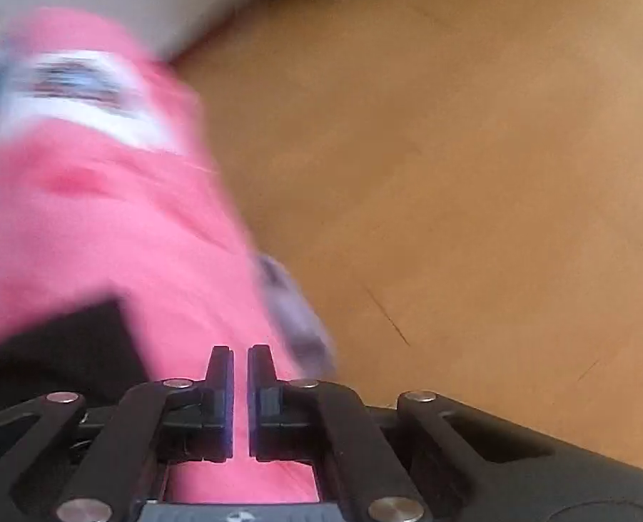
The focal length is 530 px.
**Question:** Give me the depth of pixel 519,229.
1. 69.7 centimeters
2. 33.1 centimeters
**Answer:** 1

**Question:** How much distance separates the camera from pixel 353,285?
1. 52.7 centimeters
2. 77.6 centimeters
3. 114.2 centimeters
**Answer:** 2

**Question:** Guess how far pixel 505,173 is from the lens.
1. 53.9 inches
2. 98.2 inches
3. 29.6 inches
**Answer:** 3

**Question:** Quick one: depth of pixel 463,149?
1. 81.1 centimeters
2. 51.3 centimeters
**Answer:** 1

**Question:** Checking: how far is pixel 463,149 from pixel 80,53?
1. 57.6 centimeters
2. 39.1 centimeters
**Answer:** 1

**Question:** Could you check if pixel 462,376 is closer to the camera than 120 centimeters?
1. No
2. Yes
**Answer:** 2

